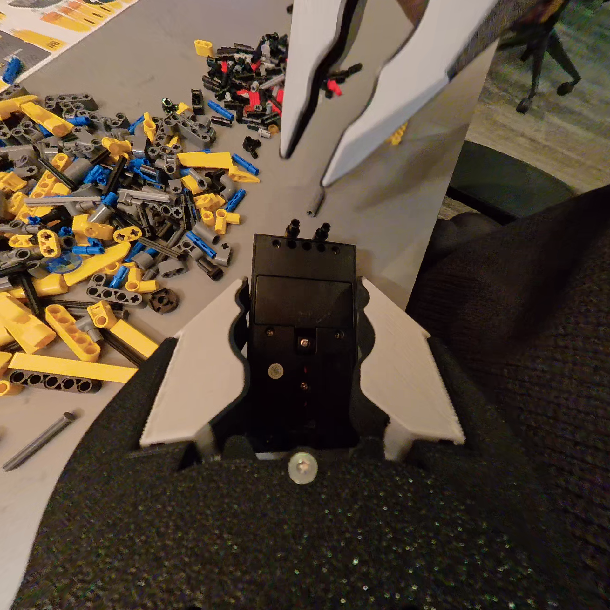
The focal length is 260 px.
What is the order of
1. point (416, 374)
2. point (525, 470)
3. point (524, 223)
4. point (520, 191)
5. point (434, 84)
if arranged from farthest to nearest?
point (520, 191)
point (524, 223)
point (434, 84)
point (416, 374)
point (525, 470)

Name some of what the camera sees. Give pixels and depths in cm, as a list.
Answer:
- grey table [158,66]: 22.6 cm
- black battery box [303,316]: 12.9 cm

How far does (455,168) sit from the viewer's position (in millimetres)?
313

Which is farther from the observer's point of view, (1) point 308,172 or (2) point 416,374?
(1) point 308,172

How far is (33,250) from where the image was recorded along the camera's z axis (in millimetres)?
145

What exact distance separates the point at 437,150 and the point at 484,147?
157 mm

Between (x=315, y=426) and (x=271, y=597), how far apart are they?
0.274ft

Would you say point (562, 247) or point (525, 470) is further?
point (562, 247)

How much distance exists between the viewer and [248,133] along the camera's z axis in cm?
21.3

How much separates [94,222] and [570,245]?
0.935 feet

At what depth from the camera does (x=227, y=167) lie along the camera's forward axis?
192mm

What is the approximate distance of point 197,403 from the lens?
69 millimetres

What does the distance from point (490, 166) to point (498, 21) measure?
29.5 centimetres

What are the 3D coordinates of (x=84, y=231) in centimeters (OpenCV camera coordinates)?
(-13.1, -4.4, 15.3)

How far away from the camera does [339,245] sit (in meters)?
0.141

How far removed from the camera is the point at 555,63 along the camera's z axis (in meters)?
1.671

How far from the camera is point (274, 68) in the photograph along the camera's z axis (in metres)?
0.237

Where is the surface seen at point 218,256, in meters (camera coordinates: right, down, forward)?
(-0.056, -0.031, 0.166)
